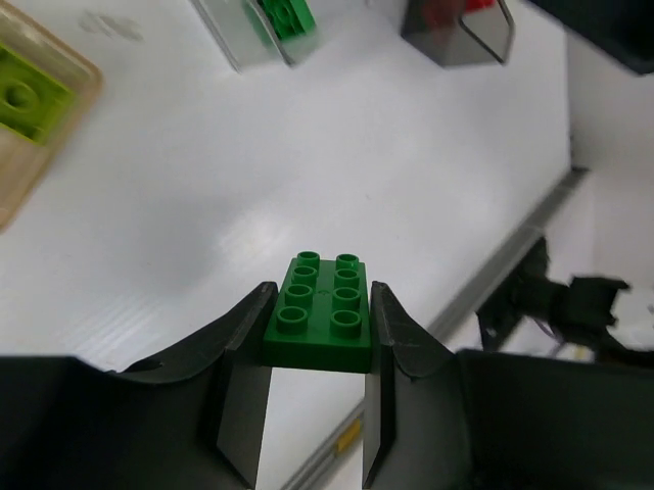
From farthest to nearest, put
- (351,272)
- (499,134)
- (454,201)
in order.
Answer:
(499,134)
(454,201)
(351,272)

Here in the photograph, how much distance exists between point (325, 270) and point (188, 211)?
0.146 metres

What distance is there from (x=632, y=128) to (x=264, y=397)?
73.0 cm

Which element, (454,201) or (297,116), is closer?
(297,116)

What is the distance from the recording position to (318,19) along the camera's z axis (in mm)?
298

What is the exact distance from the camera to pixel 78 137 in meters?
0.218

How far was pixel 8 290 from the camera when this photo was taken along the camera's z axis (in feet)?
0.698

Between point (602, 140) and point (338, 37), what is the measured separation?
56.1 cm

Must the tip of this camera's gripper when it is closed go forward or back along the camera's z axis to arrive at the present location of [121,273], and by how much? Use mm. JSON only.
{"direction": "forward", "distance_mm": 98}

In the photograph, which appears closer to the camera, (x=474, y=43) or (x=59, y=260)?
(x=59, y=260)

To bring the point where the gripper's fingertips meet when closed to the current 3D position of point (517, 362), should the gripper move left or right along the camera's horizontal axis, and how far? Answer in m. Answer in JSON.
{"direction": "right", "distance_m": 0.022}

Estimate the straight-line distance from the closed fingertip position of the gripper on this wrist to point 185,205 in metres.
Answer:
0.151

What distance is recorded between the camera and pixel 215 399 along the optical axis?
0.079 metres

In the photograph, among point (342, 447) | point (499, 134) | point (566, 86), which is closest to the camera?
point (342, 447)

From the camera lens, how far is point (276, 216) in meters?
0.312

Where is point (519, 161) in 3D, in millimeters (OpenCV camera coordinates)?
(260, -118, 539)

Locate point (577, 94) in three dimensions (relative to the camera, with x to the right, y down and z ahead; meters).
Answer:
(0.401, -0.247, 0.635)

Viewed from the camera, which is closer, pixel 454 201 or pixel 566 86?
pixel 454 201

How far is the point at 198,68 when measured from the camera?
0.825ft

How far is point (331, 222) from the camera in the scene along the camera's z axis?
0.348 metres

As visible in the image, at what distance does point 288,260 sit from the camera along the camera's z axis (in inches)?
12.91

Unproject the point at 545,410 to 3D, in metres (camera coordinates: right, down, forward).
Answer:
(0.017, 0.013, 0.031)

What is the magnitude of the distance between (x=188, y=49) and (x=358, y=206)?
0.185 m

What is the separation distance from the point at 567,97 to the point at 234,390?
68.2cm

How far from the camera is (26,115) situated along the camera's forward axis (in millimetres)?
185

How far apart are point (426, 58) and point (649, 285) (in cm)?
68.2

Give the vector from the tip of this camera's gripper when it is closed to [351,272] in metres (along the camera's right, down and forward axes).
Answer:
(0.015, -0.008, 0.004)
